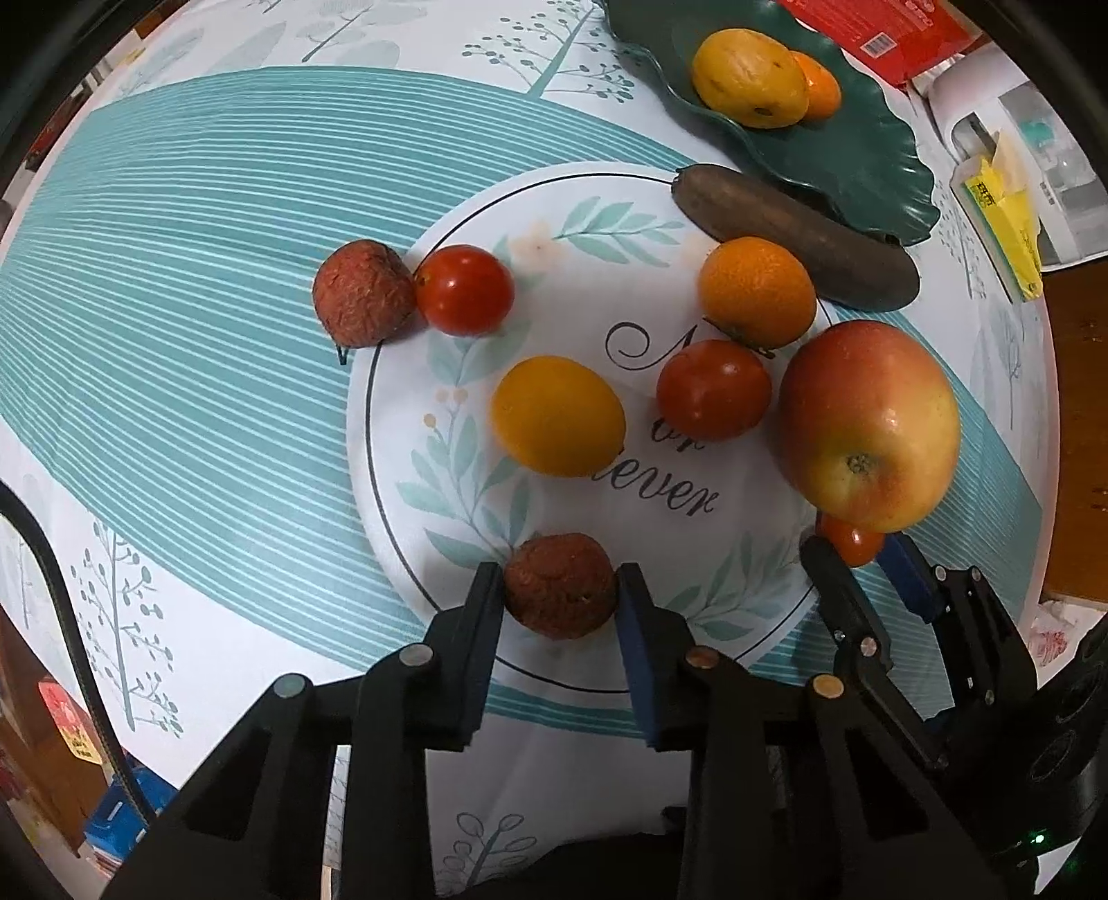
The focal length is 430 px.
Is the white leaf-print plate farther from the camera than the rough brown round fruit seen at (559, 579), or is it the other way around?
The white leaf-print plate.
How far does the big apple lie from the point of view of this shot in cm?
Approximately 9.4 centimeters.
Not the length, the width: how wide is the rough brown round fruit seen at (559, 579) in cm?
Approximately 2.9 centimeters.
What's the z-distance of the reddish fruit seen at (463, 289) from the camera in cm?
Approximately 10.4 centimeters.
